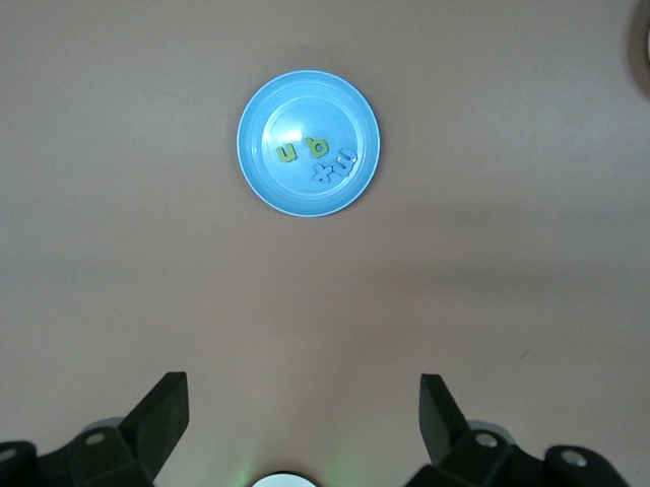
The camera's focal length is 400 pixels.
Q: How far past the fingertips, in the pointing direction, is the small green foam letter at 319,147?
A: 41.4 cm
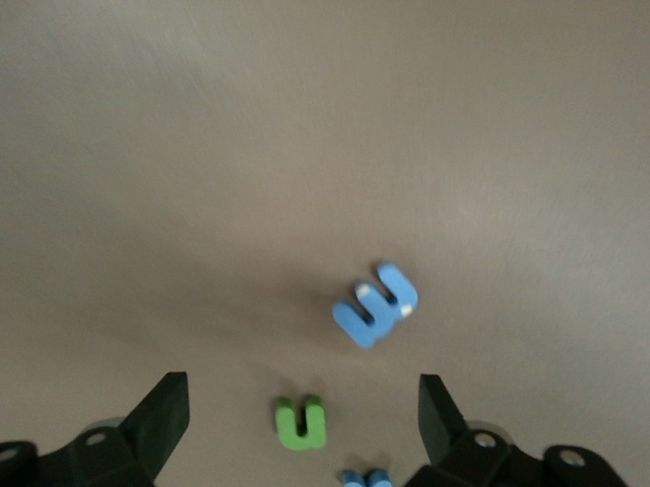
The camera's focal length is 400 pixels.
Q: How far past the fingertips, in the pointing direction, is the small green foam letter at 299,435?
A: 2.5 cm
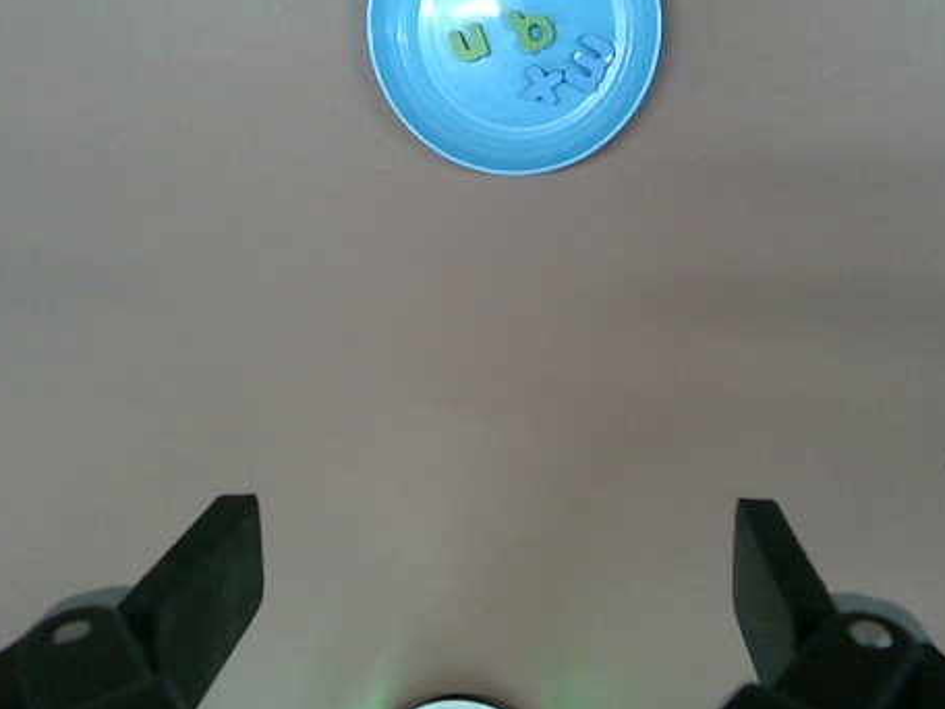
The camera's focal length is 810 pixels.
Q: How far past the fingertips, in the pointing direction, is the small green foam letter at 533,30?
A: 41.0 cm
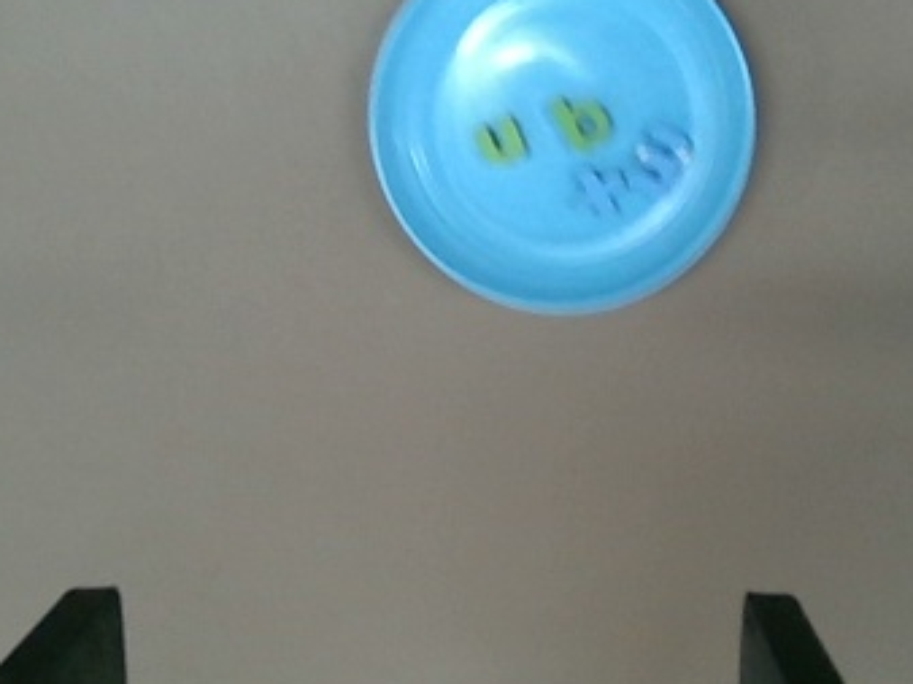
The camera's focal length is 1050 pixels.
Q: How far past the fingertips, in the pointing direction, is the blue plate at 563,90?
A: 40.6 cm
